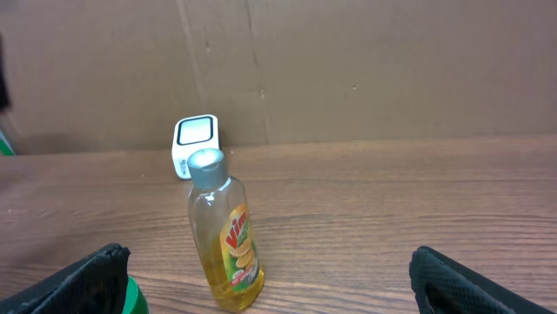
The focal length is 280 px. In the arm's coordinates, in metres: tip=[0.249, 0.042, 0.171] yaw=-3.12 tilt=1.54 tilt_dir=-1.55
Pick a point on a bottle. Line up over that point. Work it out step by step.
Bottle: pixel (218, 206)
Going straight down, the gripper lands: below the picture
Offset right in the picture ≈ -0.059 m
Offset up in the picture ≈ 0.126 m
Picture right, in the arm's axes = (cos(yaw), sin(yaw)) = (cos(-3.12), sin(-3.12)) = (-1.000, -0.022)
Picture up, in the arm's axes = (-sin(yaw), cos(yaw)) = (0.022, -1.000)
Move = offset right * picture right + offset up * picture up = -0.059 * (-1.000, -0.022) + 0.126 * (0.022, -1.000) = (0.062, -0.125) m
New position = tip + move = (0.249, 0.042) + (0.062, -0.125) = (0.311, -0.083) m
Distance to move = sqrt(0.062^2 + (-0.125)^2) = 0.140 m
Already lined up (within 0.02 m)? 0.140 >= 0.02, so no
